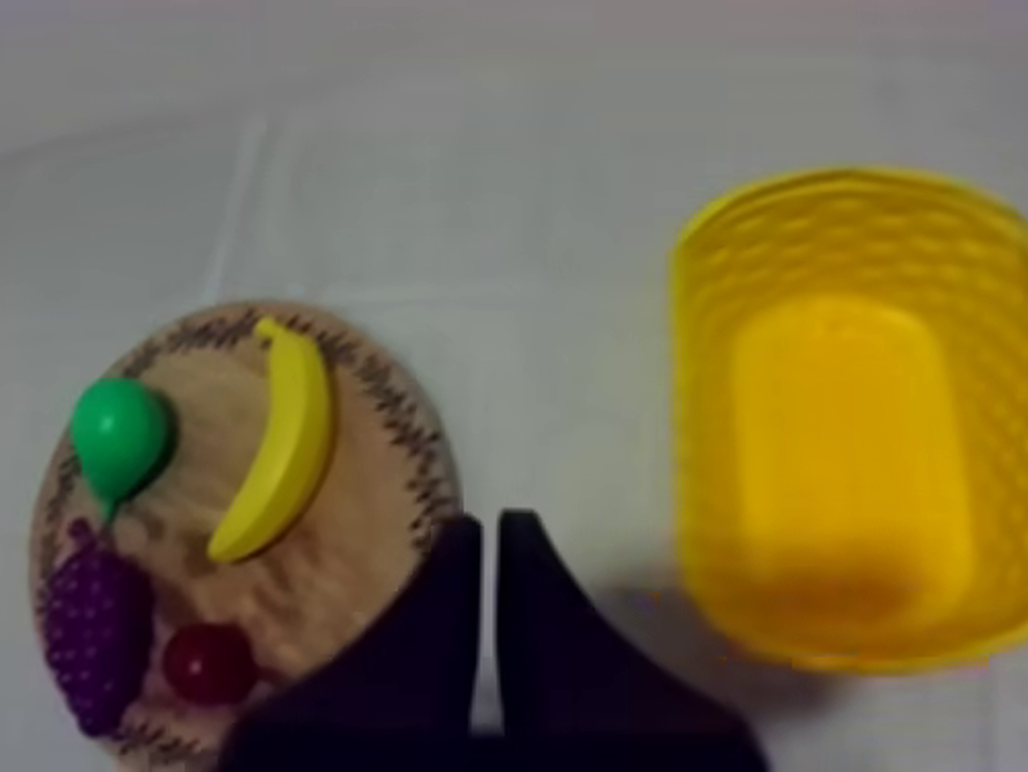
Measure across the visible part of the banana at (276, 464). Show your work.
Physical span ~ 12.1 cm
Opposite edges: (259, 547), (304, 336)
Span in pixels = sqrt((304 - 259)**2 + (547 - 336)**2) = 216 px
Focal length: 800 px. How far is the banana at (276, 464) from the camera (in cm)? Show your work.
Depth = focal length * physical span / span in pixels = 800 * 12.1 / 216 = 44.8 cm
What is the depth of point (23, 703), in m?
0.433
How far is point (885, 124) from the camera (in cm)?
46.6
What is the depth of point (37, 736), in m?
0.421
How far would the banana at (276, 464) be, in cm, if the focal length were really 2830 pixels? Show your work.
Depth = focal length * physical span / span in pixels = 2830 * 12.1 / 216 = 158.5 cm
